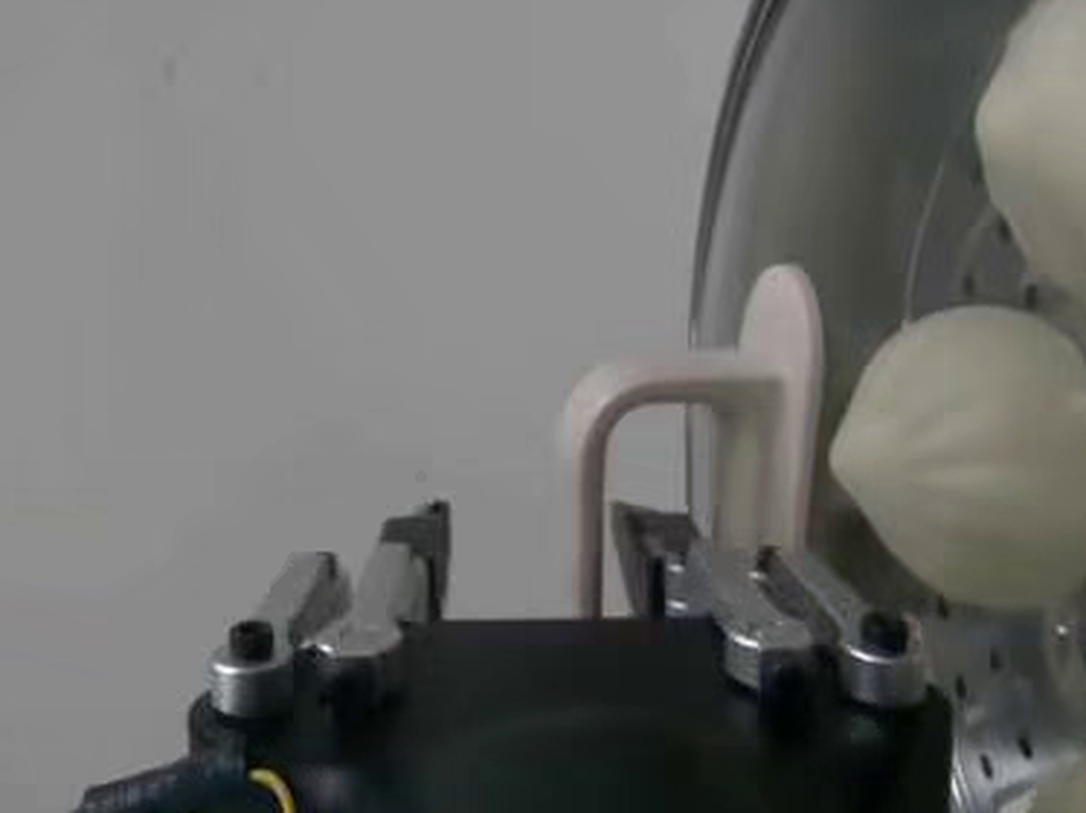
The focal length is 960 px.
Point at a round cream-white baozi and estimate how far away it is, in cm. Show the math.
Location: (974, 460)
Opposite edges: (923, 581), (1051, 326)
Apparent size = √((1051 - 923)² + (581 - 326)²) = 285 px
True size ≈ 7.5 cm
Depth = focal length · true size / apparent size = 960 · 7.5 / 285 = 25.3 cm
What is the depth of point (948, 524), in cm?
24.3
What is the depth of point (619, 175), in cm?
53.9
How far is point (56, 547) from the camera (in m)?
0.55
